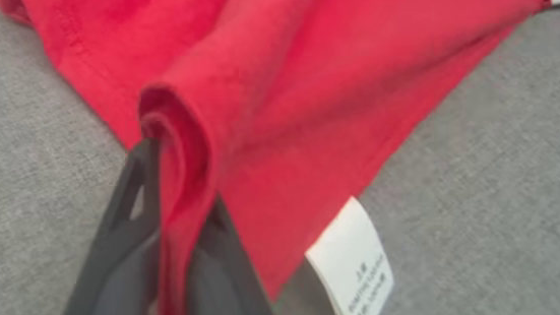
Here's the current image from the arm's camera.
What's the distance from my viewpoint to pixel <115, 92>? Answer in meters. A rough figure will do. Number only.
0.18
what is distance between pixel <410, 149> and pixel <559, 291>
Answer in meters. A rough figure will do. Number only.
0.06
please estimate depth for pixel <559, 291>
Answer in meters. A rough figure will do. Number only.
0.19
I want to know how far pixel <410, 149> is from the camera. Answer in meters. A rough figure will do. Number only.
0.20
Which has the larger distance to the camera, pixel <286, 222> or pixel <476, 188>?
pixel <476, 188>
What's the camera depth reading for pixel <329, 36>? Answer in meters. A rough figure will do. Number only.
0.22
